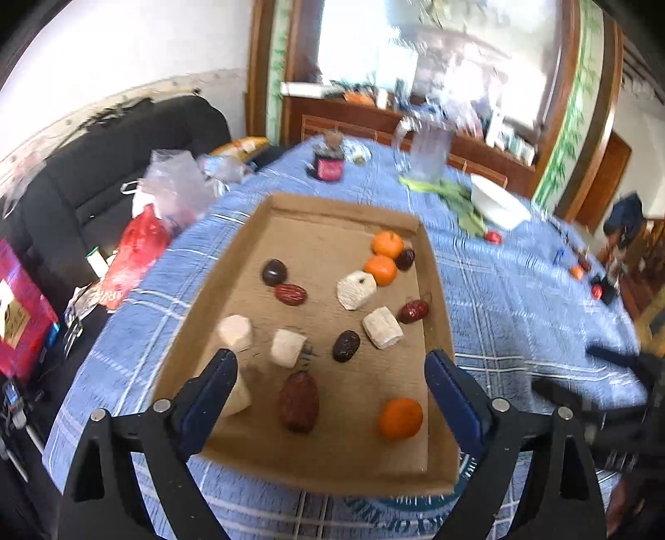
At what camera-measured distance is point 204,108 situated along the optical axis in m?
0.899

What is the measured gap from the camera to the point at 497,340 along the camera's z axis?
0.235 metres

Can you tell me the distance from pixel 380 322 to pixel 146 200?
2.461ft

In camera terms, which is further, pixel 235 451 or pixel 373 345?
pixel 373 345

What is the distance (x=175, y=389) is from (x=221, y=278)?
110mm

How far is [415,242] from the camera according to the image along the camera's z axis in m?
0.318

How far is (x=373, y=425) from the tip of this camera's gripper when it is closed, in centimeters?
8.8

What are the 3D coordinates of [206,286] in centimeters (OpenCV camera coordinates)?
(-10.6, 0.6, 19.9)

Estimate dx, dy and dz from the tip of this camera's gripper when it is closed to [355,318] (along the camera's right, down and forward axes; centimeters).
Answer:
(2.2, 0.1, 10.4)

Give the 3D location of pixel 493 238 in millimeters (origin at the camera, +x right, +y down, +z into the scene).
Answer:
(260, -66, 349)

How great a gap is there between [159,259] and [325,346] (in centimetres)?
21.4

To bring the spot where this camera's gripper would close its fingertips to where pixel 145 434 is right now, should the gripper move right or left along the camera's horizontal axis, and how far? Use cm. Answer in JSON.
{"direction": "left", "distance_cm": 5.4}

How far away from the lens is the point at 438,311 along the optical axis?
0.725 feet

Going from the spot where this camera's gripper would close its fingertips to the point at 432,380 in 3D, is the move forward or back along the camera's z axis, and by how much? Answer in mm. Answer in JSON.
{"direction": "back", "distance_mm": 37}

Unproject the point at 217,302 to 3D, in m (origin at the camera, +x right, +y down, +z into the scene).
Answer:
(-0.104, 0.020, 0.216)

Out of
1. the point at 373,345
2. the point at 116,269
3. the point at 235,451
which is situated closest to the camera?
the point at 235,451

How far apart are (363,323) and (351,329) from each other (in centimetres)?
1.6

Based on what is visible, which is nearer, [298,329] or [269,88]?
[298,329]

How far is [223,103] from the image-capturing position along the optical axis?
112.0 cm

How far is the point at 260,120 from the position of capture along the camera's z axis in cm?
124.8

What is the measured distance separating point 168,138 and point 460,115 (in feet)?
3.964

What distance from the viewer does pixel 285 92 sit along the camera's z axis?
950mm

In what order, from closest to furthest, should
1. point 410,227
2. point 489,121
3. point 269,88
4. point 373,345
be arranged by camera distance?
point 373,345, point 410,227, point 489,121, point 269,88

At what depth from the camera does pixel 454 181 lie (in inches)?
20.90

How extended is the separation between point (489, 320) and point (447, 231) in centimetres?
15.0

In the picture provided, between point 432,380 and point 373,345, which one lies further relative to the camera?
point 373,345

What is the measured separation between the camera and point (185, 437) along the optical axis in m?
0.056
